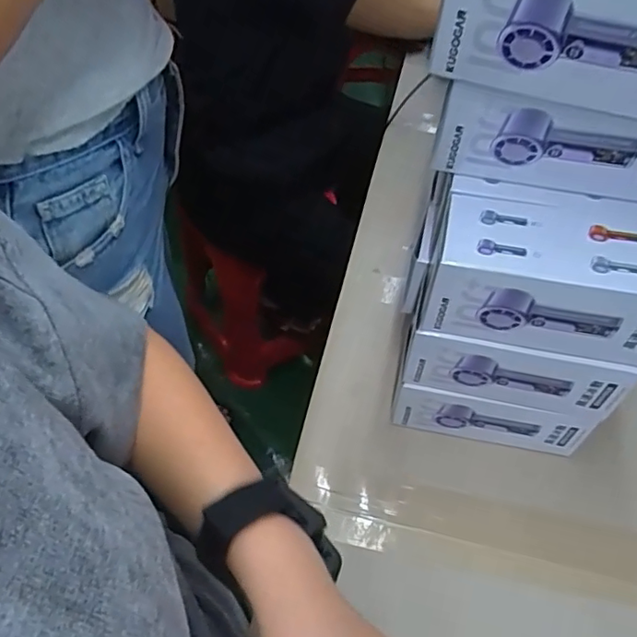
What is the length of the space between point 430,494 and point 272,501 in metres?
0.261

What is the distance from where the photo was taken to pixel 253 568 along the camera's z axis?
0.246m

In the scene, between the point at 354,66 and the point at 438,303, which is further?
the point at 354,66

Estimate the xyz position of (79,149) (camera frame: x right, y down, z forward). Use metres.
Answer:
(-0.166, -0.114, 0.398)

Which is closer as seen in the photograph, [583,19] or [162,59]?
[583,19]

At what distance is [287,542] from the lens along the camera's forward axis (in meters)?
0.261

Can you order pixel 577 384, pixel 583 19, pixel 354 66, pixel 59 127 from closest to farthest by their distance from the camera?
pixel 583 19 < pixel 59 127 < pixel 577 384 < pixel 354 66

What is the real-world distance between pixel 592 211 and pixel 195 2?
830mm

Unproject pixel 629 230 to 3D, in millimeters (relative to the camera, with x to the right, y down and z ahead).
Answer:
(207, -55, 396)

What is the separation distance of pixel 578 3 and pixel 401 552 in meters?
0.401

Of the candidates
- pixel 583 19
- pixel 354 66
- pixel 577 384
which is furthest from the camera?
pixel 354 66

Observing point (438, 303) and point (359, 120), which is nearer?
point (438, 303)

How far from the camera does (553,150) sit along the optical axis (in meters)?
0.395

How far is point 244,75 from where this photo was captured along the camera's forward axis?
1057mm

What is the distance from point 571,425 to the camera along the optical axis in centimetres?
47.7

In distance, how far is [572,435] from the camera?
0.492 metres

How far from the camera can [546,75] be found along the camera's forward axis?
1.136ft

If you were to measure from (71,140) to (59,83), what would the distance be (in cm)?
3.4

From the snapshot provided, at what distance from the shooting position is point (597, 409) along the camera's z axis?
0.454 meters

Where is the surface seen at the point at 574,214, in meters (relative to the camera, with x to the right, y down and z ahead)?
(0.174, -0.068, 0.405)

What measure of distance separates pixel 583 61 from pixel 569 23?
2.2 centimetres

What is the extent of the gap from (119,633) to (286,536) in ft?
0.386

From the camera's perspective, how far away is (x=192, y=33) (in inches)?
40.76
